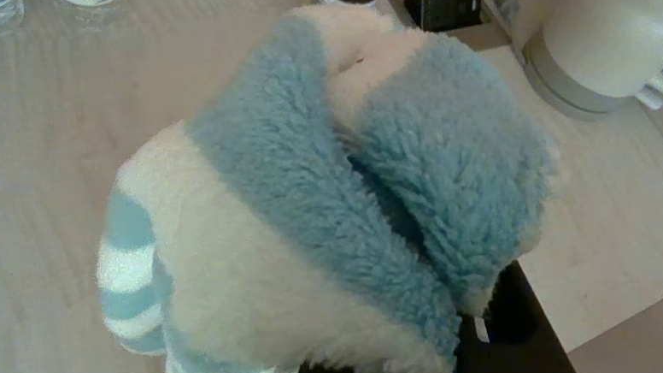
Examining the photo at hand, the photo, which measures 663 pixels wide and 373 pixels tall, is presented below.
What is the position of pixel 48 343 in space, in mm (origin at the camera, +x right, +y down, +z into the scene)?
(-212, 118, 426)

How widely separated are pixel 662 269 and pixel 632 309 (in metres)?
0.076

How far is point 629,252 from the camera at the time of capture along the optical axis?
24.21 inches

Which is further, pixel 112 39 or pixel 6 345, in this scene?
pixel 112 39

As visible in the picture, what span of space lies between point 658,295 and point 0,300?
2.106 feet

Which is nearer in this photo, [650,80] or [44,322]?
[44,322]

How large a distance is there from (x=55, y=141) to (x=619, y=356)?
599 millimetres

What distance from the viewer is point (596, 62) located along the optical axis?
0.606m

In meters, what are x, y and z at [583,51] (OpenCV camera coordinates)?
(0.285, -0.152, 0.613)

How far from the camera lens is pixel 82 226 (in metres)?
0.475

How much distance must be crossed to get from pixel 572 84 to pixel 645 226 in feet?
0.629

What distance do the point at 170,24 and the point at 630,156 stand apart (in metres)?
0.564

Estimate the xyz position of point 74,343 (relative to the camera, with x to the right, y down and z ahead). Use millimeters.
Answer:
(-194, 119, 430)

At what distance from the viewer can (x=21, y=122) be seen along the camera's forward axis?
1.659ft

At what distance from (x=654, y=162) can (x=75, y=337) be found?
0.666 metres

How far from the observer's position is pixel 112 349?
17.08 inches

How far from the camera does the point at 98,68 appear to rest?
550 mm

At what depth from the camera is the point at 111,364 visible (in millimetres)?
429

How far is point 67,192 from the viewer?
19.15 inches

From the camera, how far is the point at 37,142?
19.71 inches
